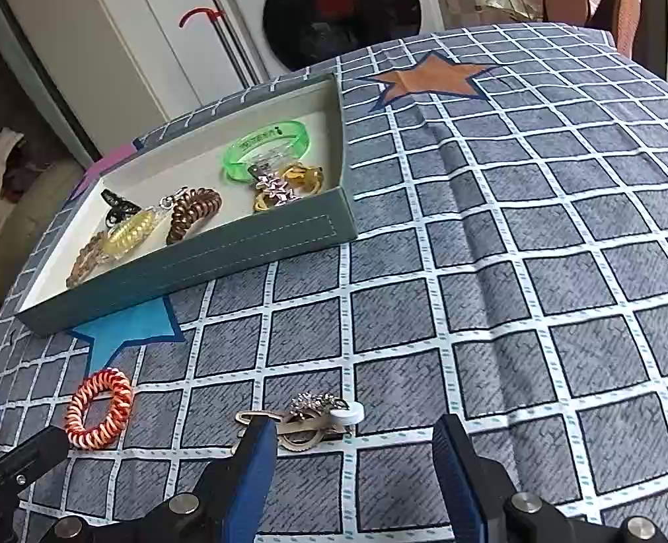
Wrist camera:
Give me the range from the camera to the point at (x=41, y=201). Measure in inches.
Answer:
The depth is 36.5 inches.
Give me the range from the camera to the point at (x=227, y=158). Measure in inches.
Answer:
The depth is 13.0 inches.
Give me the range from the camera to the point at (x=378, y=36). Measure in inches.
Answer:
The depth is 45.4 inches.
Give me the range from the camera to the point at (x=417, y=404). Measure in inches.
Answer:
The depth is 5.9 inches.
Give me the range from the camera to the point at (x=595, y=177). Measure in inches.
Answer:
The depth is 8.1 inches.
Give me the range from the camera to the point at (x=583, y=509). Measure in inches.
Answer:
The depth is 3.9 inches.
